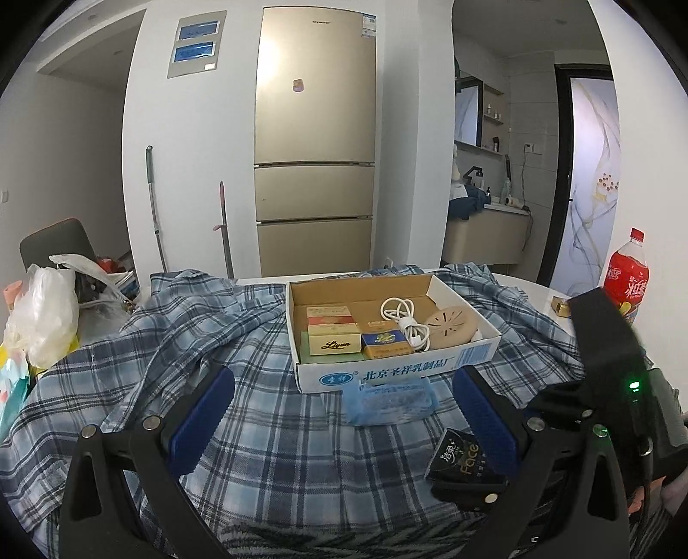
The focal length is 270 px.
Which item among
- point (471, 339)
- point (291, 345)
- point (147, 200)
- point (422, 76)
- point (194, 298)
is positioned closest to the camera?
point (291, 345)

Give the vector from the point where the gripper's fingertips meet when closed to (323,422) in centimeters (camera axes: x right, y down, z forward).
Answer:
(-1.8, 8.4, 8.4)

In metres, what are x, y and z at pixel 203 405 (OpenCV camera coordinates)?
(-0.049, 0.040, 0.076)

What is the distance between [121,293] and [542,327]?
62.2cm

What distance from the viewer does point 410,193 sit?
130.4cm

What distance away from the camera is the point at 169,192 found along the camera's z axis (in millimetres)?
1272

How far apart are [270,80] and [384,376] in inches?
44.87

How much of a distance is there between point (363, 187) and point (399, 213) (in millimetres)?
405

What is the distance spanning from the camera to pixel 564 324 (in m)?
0.366

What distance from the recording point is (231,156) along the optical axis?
1306 millimetres

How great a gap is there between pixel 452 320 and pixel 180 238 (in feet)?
5.388

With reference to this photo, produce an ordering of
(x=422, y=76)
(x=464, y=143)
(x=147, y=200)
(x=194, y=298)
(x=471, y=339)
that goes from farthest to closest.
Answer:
1. (x=464, y=143)
2. (x=147, y=200)
3. (x=422, y=76)
4. (x=194, y=298)
5. (x=471, y=339)

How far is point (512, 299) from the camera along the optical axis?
0.362 m

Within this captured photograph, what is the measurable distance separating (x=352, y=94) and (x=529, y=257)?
180.0 centimetres

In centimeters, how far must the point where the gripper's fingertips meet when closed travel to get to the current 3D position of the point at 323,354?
15.5

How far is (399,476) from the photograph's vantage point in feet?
0.541

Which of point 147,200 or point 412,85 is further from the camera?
point 147,200

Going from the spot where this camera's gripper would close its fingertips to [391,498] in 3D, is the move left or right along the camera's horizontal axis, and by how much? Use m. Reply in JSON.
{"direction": "right", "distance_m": 0.035}

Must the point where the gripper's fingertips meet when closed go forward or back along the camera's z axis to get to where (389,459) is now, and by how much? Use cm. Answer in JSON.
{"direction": "forward", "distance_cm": 5.1}

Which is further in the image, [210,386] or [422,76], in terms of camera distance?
[422,76]

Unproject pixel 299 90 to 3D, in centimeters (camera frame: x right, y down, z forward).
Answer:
(-18.5, -81.9, 84.9)

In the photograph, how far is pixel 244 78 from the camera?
3.607 feet

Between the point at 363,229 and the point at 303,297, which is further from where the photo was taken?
the point at 363,229

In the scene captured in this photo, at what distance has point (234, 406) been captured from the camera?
0.725 feet

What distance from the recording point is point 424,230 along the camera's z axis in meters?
1.380

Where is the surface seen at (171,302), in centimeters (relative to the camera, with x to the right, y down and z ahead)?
(-25.9, 1.9, 33.7)

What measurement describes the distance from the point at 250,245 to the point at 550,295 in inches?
61.30
